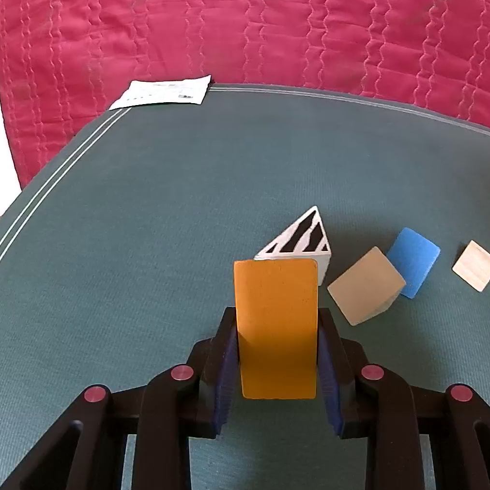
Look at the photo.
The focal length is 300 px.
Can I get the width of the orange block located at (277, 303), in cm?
About 2.8 cm, judging by the image.

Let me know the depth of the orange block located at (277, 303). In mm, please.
It's about 100 mm away.

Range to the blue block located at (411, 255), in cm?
Looks like 17.5 cm.

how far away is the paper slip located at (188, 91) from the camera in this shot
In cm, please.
I'd say 39.7 cm.

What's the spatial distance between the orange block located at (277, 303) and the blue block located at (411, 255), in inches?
About 4.4 in.

